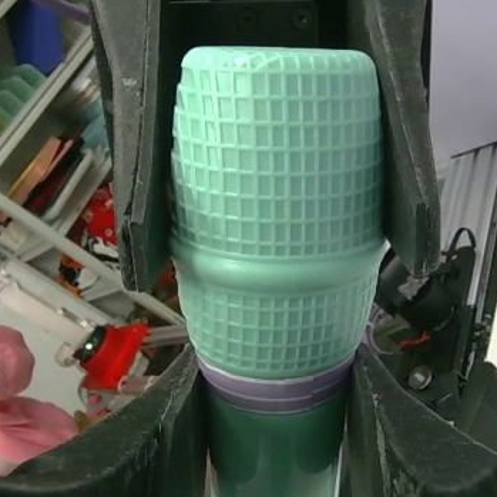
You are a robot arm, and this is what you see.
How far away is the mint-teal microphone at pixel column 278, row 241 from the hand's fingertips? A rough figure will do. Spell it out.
Two inches.

